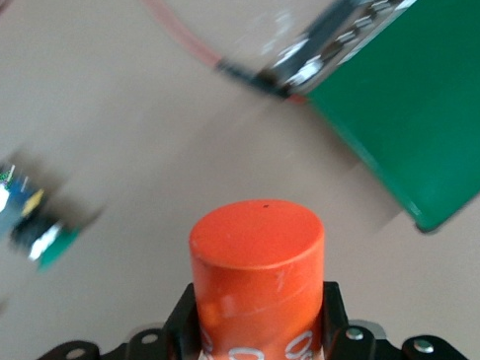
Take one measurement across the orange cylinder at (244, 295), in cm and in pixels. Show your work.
True span ≈ 4.2 cm
Opposite edges: (196, 295), (322, 295)
Span in pixels = 322 - 196 = 126 px
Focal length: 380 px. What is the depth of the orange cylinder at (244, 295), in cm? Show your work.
Distance from the camera = focal length · true span / span in pixels = 380 · 4.2 / 126 = 12.7 cm
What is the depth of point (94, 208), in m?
0.31
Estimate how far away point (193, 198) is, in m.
0.32
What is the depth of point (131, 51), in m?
0.28
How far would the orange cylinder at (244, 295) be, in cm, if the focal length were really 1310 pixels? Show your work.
Distance from the camera = focal length · true span / span in pixels = 1310 · 4.2 / 126 = 43.7 cm
